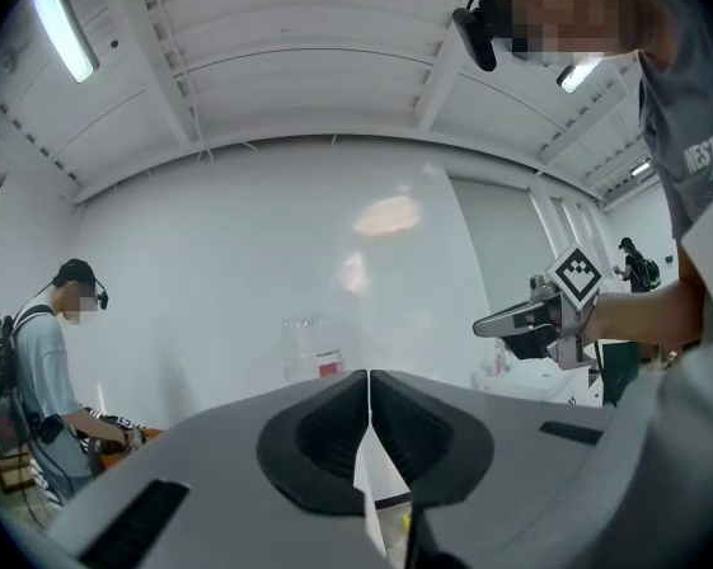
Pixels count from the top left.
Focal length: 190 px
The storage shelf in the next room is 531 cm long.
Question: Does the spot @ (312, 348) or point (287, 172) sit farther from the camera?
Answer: Point (287, 172).

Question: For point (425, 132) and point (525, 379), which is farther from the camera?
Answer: Point (425, 132).

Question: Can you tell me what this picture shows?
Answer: A wide-angle view past a gripper's dark fingertips shows a white-walled room where people wearing head-mounted gear are standing, one of them with a marker-tagged device on the hand.

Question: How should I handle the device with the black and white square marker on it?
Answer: Gently, without covering or scratching the marker

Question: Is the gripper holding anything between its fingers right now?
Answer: Nothing clearly visible

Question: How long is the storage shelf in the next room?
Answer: The storage shelf in the next room is 531 cm long.

